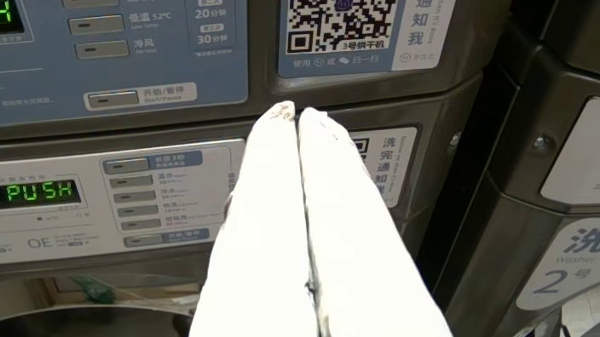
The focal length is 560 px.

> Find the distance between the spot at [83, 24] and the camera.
Depth: 11.1 in.
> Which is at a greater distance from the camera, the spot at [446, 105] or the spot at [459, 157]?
My answer is the spot at [459, 157].
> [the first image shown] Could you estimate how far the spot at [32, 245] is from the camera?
That's 15.9 in.
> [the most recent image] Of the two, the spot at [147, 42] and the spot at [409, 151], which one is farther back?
I'd go with the spot at [409, 151].
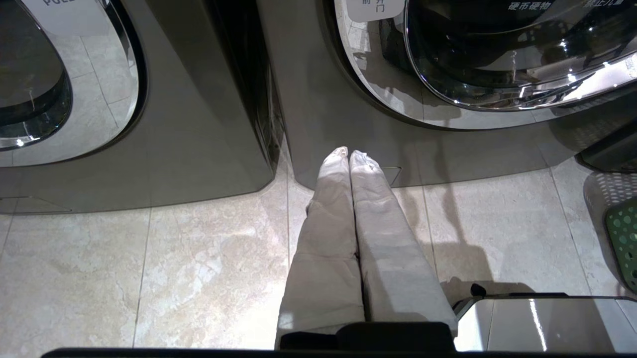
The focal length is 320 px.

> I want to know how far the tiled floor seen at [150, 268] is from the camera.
Somewhere near 30.3 in.
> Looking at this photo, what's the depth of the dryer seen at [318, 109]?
That's 18.9 in.
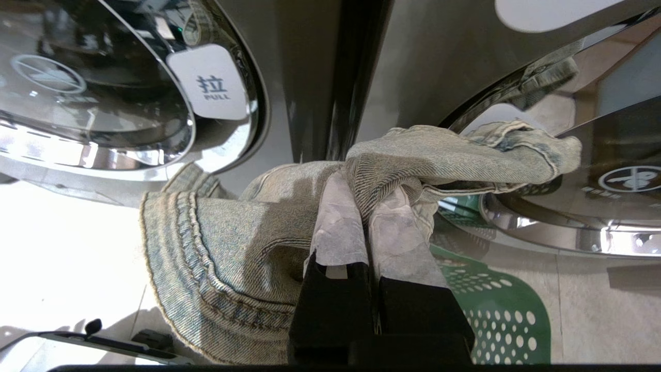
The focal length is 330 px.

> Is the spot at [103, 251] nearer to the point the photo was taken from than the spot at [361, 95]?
No.
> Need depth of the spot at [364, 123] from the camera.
13.8 in from the camera.
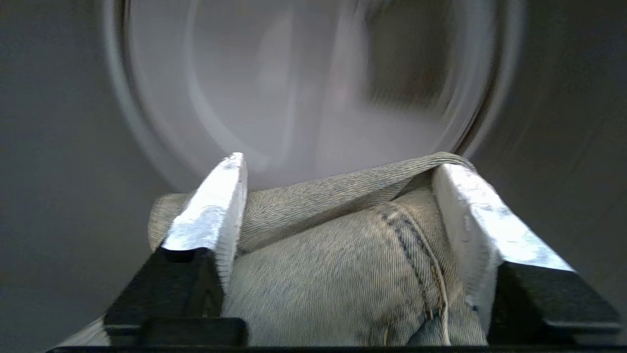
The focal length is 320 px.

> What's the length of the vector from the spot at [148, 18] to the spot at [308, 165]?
Straight line: 13.6 in.
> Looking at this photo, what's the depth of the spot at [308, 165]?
I'd say 24.3 in.
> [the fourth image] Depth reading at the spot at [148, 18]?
The spot at [148, 18] sits about 17.8 in away.
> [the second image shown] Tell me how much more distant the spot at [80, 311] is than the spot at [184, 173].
3.8 in, approximately.
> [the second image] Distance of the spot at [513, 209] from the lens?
Its depth is about 31.9 in.
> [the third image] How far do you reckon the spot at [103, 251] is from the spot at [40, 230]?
About 6.8 in.
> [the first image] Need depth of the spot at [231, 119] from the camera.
It's roughly 14.0 in from the lens.
